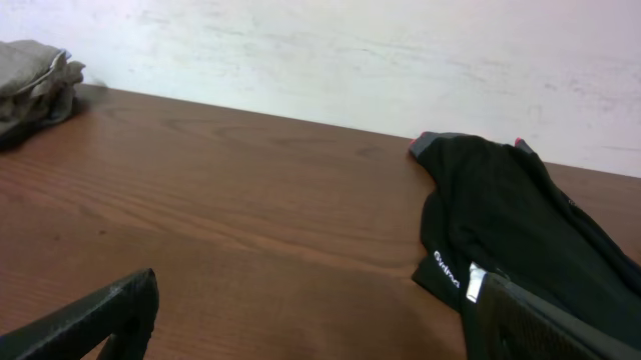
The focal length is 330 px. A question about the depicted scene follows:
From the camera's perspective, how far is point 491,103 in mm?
544

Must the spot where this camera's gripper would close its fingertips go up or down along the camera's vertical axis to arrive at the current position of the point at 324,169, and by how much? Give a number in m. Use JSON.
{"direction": "up", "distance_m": 0.048}

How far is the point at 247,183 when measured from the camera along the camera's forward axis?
0.42m

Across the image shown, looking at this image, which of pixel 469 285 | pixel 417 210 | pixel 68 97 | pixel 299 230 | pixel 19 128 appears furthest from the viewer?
pixel 68 97

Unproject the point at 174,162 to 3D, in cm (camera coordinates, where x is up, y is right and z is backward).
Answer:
(2.2, -19.7, -44.8)

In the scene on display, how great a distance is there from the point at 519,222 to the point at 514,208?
0.04m

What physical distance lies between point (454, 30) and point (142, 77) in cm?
57.1

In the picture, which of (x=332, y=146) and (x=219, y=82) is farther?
(x=219, y=82)

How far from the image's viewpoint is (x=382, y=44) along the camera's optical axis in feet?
1.73

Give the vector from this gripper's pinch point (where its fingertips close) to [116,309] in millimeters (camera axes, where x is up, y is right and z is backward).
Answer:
(3, -48, 18)

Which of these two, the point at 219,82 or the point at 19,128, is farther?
the point at 219,82

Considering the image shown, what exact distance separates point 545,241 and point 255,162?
0.37m

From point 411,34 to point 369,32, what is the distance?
0.218 ft

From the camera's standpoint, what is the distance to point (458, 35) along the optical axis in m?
0.50

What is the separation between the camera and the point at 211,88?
61.9cm

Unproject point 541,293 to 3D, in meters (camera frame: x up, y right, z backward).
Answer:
(-0.106, 0.206, -0.296)

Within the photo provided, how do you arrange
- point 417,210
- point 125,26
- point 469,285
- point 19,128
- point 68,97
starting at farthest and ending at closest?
point 125,26 → point 68,97 → point 19,128 → point 417,210 → point 469,285

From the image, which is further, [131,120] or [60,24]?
[60,24]

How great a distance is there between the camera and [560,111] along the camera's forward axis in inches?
20.99

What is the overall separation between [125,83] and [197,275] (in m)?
0.53

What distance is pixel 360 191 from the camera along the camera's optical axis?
17.20 inches

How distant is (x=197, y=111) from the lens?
60.2 cm

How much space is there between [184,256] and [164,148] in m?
0.23

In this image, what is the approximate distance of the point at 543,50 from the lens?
1.616ft

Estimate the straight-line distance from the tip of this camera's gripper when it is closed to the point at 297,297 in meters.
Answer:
0.20

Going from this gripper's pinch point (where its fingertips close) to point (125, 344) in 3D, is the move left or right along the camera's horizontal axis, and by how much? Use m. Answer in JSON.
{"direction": "left", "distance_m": 0.049}

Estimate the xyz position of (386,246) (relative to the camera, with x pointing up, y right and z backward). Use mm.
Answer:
(-74, 74, -352)
